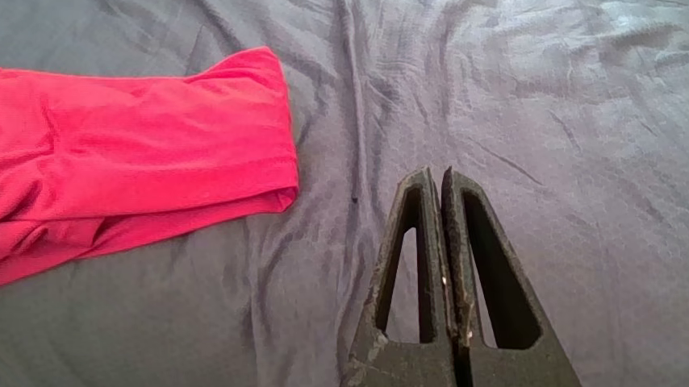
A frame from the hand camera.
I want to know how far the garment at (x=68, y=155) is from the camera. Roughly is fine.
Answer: 0.33 m
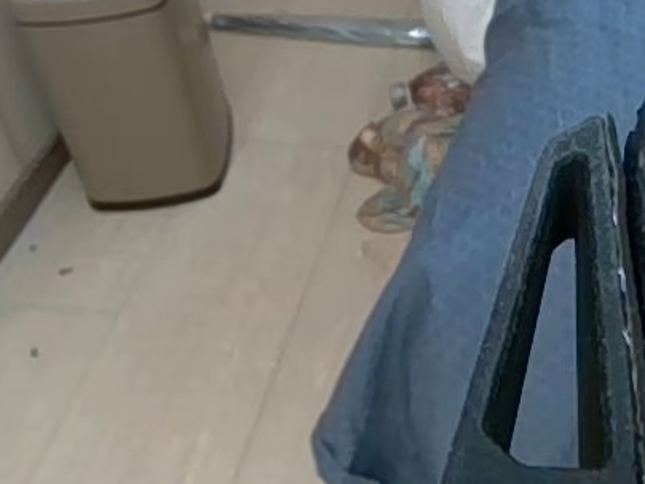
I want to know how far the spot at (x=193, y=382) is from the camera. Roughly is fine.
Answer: 0.95 m
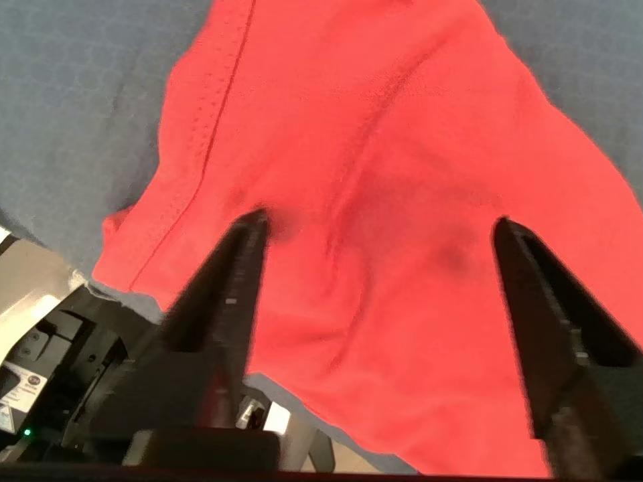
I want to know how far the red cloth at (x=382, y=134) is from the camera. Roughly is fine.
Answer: 0.13 m
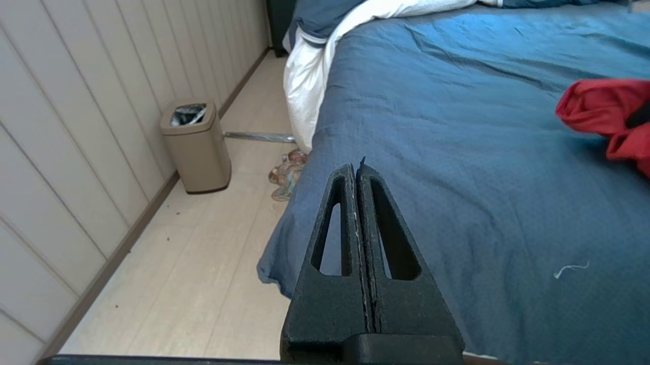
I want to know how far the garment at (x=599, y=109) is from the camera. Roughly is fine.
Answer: 0.37 m
